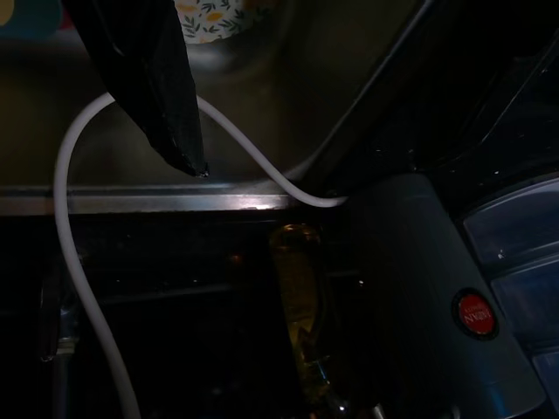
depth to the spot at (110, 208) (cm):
27.7
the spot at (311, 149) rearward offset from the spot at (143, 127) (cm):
24.1
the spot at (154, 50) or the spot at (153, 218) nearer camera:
spot at (154, 50)
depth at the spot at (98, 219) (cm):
29.0
